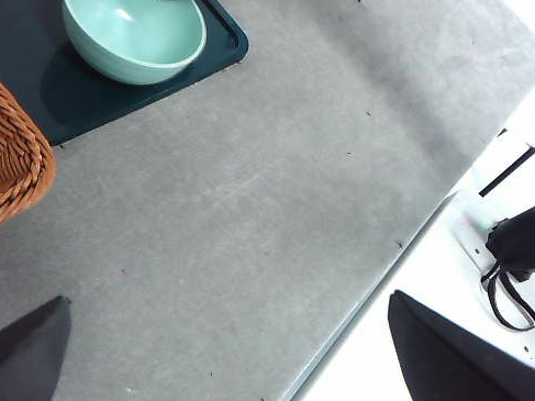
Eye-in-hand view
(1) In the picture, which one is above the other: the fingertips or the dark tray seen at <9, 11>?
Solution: The dark tray seen at <9, 11>.
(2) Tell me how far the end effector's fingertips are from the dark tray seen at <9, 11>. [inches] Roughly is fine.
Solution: 16 in.
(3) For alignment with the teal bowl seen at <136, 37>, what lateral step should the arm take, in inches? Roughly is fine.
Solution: Left by 4 in.
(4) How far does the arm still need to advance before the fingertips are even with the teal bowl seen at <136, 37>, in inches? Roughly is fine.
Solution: 15 in.
